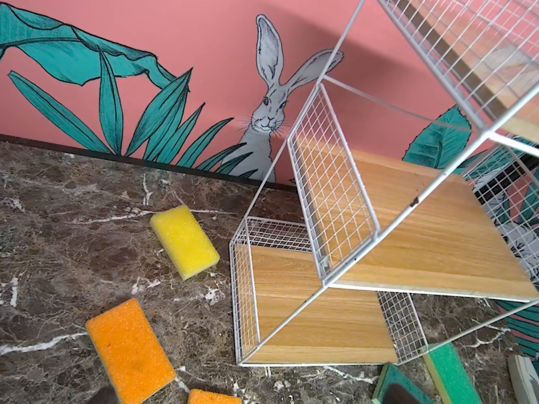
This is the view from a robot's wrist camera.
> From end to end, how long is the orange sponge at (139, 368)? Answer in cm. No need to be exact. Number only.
12
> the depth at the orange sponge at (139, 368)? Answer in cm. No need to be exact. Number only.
40
